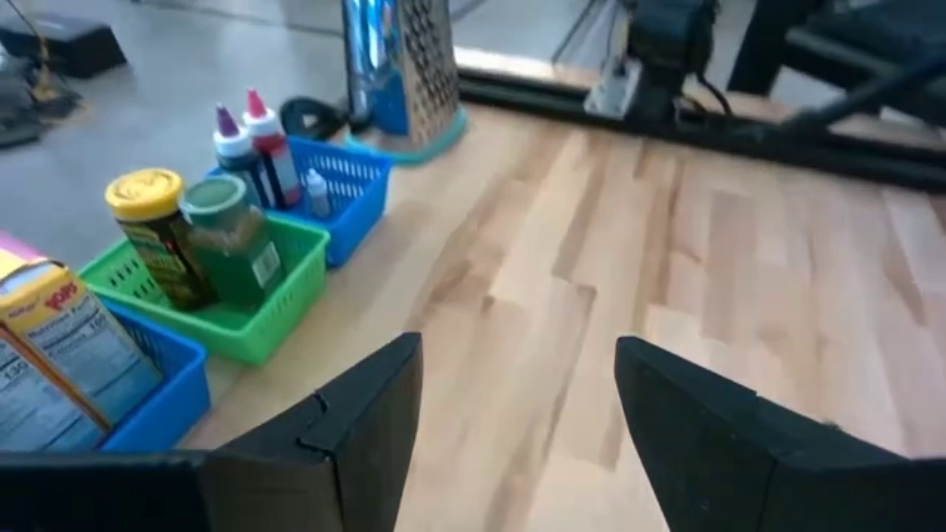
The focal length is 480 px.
To narrow the gripper's gap from the small bottle seen at [317, 185], is a move to the left or to the right needed?
left

The gripper should line up with the blue bin seen at [172, 408]. Does that mean moving down or up in the image?
down

which way do i move the gripper sideways to line up with the green box seen at [241, 334]?
left

